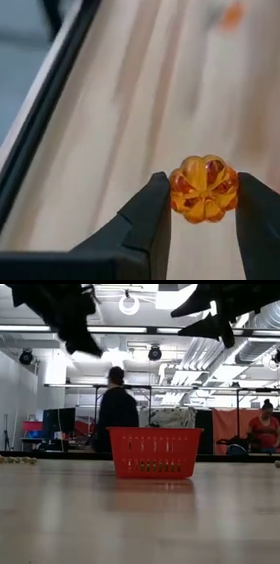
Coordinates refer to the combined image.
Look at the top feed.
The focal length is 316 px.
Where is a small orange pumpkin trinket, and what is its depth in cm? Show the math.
Location: (203, 190)
Endpoints: (202, 157), (205, 221)
Span in pixels = sqrt((205 - 202)**2 + (221 - 157)**2) = 64 px
Real span ~ 2.1 cm
Distance = focal length * real span / span in pixels = 316 * 2.1 / 64 = 10.4 cm
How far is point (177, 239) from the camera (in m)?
0.34
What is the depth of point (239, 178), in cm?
10.0
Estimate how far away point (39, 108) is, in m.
0.40
